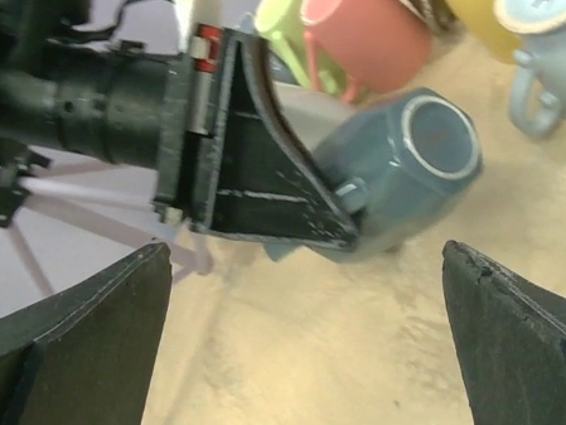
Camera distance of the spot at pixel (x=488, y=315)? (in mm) Looks like 109 millimeters.
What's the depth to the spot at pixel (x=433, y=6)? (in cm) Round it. 45 centimeters or so.
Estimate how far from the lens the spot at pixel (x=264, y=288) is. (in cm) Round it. Roughly 56 centimeters.
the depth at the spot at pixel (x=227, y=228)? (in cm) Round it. The camera is 28 centimeters from the spot at pixel (x=227, y=228).
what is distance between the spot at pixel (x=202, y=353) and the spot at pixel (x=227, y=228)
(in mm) About 354 millimeters apart.
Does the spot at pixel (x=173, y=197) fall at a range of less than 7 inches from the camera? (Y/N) N
